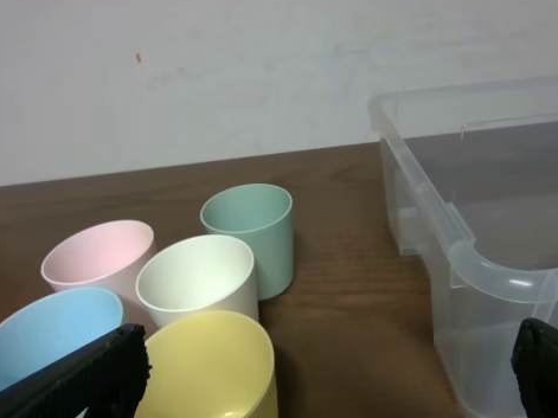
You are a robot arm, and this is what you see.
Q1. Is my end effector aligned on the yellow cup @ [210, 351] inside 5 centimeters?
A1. No.

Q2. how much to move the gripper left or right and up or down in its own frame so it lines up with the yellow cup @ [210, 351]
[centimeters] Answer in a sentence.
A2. It's 6.6 centimeters to the left and 10.4 centimeters down in the gripper's frame.

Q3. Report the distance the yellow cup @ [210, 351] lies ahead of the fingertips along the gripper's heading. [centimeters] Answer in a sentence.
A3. The approach-axis offset between the TCP and the yellow cup @ [210, 351] is 9.4 centimeters.

